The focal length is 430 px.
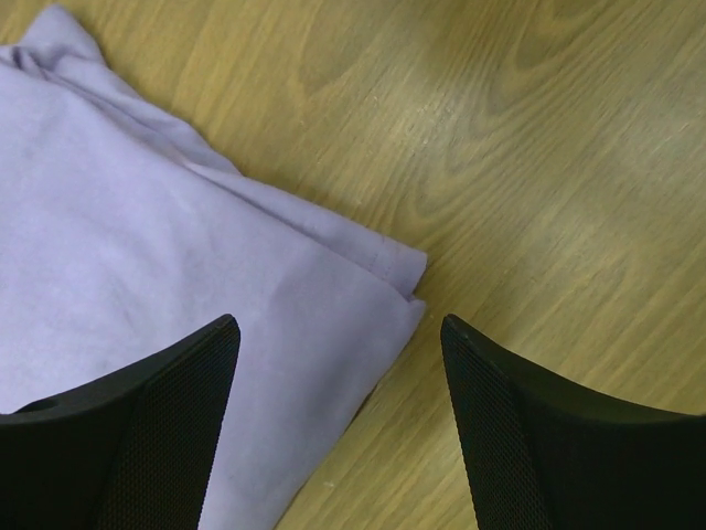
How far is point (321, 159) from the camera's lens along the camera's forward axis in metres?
0.183

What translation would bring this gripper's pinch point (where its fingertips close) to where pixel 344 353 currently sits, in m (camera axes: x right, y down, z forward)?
(0.002, 0.013, 0.015)

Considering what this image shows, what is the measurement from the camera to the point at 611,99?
0.159m

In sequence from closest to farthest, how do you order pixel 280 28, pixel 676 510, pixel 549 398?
pixel 676 510, pixel 549 398, pixel 280 28

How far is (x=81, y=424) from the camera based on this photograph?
6.5 centimetres

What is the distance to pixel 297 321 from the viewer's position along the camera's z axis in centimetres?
16.4

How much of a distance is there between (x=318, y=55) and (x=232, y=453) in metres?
0.167

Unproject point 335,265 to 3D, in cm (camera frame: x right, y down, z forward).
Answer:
(-0.7, -0.2, 16.2)

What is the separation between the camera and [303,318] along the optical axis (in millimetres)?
164

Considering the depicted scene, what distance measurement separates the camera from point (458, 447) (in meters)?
0.190

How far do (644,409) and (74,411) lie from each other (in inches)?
3.70

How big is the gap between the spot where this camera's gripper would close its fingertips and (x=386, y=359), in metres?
0.030

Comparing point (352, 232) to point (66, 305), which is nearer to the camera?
point (352, 232)

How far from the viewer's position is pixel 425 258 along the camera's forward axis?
0.169m

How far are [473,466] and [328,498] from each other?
0.389 ft

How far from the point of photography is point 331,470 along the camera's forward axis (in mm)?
204

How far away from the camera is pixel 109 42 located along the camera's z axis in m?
0.193

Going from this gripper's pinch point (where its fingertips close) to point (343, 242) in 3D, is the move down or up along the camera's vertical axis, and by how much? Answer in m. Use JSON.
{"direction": "up", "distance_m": 0.029}

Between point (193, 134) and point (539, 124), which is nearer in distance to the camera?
point (539, 124)

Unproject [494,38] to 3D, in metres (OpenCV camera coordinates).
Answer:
(0.053, -0.089, 0.164)

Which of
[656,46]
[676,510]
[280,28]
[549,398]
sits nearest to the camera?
[676,510]

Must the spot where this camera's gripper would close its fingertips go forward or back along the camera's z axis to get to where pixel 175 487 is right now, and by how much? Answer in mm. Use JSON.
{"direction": "back", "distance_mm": 50}

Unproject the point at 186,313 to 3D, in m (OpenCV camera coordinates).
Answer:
(-0.069, 0.017, 0.176)

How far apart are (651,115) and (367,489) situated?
196 millimetres

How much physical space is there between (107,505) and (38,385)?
0.554ft

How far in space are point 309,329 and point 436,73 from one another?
0.112 m

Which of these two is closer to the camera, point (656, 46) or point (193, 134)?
point (656, 46)
